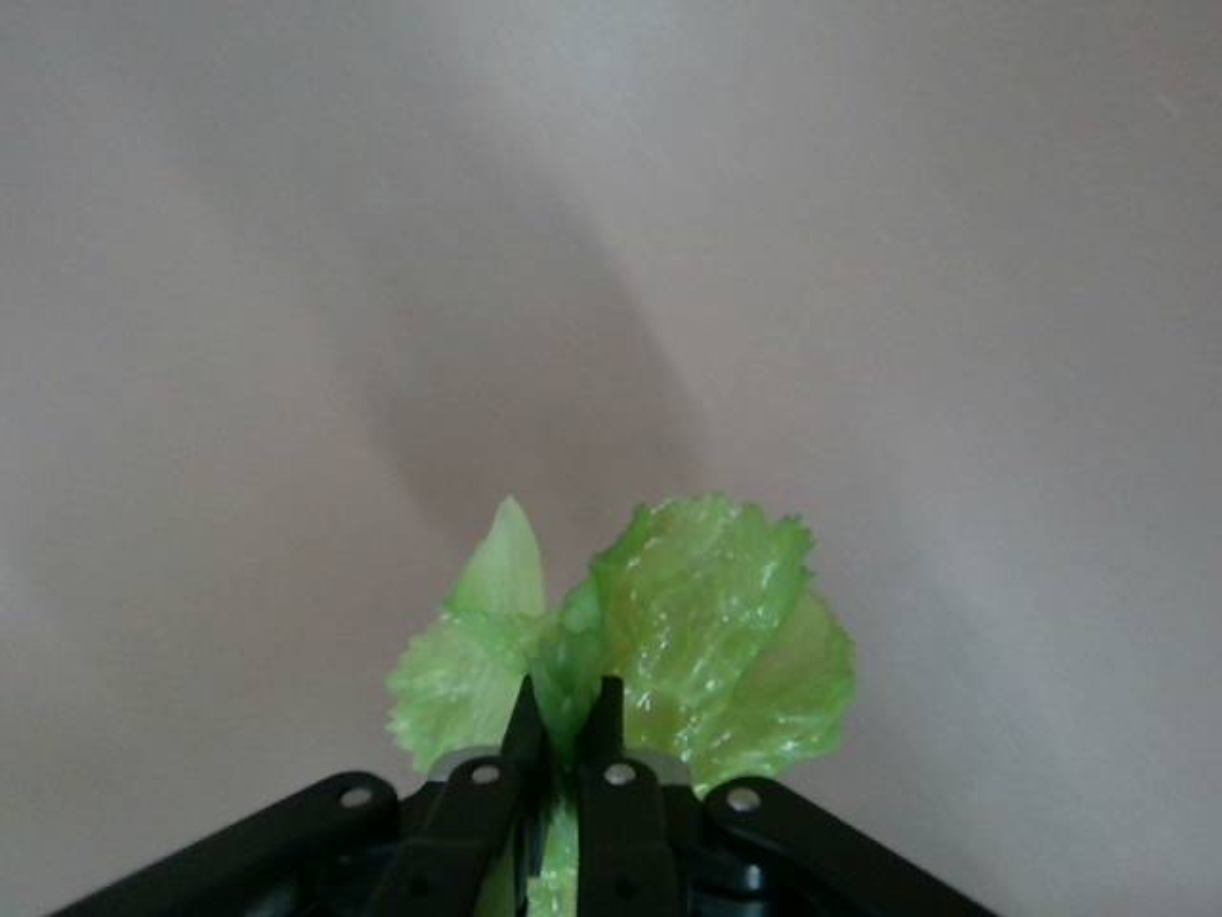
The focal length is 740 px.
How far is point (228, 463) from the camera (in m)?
0.318
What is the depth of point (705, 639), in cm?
16.1
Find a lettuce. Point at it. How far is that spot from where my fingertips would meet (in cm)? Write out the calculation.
Where the fingertips would meet: pixel (570, 746), depth ≈ 16.4 cm
Lettuce: pixel (697, 610), depth ≈ 16.4 cm
Forward = object depth - fingertip depth = 16.4 - 16.4 = 0.0 cm
Right of the fingertips ≈ 2.8 cm
Down from the fingertips ≈ -3.1 cm
Total distance = sqrt(forward^2 + right^2 + down^2) = sqrt(0.0^2 + 2.8^2 + (-3.1)^2) = 4.2 cm
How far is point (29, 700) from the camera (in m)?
0.358
